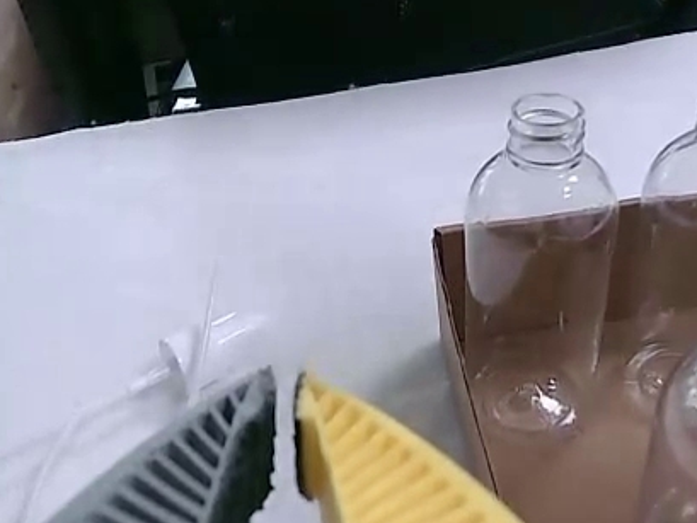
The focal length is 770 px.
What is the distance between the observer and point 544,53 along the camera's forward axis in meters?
0.678

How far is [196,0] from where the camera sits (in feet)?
2.090

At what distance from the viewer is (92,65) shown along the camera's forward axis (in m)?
1.817

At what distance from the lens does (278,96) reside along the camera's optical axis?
72.6 centimetres

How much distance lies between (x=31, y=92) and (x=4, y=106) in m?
0.132

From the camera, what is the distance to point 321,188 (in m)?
0.396

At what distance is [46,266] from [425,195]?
0.616 ft

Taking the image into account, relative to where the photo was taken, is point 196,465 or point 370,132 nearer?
point 196,465

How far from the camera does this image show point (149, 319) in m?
0.332

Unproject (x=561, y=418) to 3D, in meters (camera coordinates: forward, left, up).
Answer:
(0.266, -0.072, -0.053)

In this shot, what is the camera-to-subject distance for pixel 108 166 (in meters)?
0.435

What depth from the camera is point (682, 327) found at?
246 millimetres

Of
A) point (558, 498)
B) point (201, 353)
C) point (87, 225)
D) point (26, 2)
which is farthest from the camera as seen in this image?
point (26, 2)

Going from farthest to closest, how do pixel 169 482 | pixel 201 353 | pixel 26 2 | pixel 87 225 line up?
pixel 26 2
pixel 87 225
pixel 201 353
pixel 169 482

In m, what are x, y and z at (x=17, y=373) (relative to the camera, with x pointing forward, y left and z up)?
(0.316, 0.136, -0.046)

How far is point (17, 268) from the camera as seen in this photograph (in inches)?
14.61

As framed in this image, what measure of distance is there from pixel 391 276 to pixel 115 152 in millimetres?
204

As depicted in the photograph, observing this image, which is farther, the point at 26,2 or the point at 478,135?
the point at 26,2

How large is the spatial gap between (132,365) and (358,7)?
16.81 inches

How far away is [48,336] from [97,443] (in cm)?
7.0

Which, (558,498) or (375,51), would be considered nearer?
(558,498)

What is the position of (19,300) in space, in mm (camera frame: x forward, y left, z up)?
(352, 151, -18)
